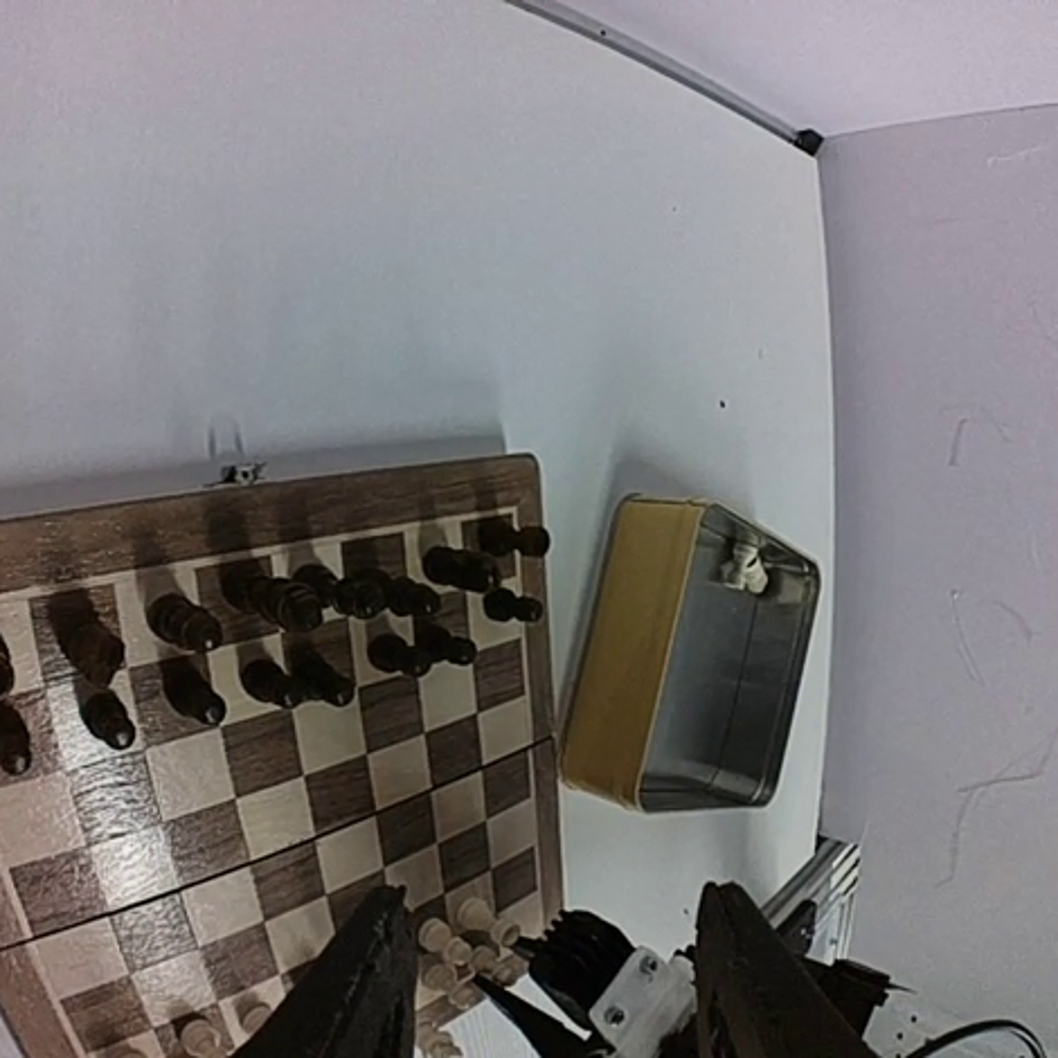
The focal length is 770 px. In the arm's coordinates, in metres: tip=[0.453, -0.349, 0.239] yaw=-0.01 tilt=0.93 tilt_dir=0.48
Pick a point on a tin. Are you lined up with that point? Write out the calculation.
Tin: at (617, 676)
Going straight down, the gripper lands at: (85, 651)
Offset right in the image ~ 0.267 m
Offset up in the image ~ -0.046 m
Image right, in the arm's axes = (cos(yaw), sin(yaw)) = (cos(-0.01), sin(-0.01)) = (1.000, -0.010)
Image up, in the arm's axes = (-sin(yaw), cos(yaw)) = (0.010, 1.000)
Move = offset right * image right + offset up * image up = 0.267 * (1.000, -0.010) + (-0.046) * (0.010, 1.000) = (0.267, -0.049) m
Goal = tip + move = (0.453, -0.349) + (0.267, -0.049) = (0.720, -0.398) m
Distance to move = sqrt(0.267**2 + (-0.049)**2) = 0.271 m
Lined up (within 0.02 m)? 0.271 >= 0.02, so no
